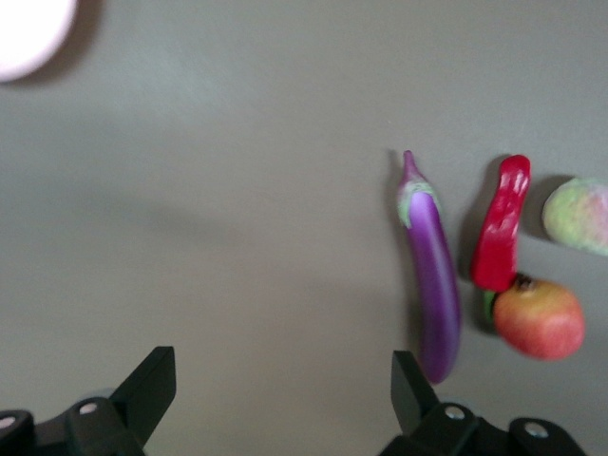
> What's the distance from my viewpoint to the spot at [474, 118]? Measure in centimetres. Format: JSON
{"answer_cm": 36.3}
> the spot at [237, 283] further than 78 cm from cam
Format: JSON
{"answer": false}
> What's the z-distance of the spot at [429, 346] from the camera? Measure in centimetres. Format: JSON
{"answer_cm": 38.9}
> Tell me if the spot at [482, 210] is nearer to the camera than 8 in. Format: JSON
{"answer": false}
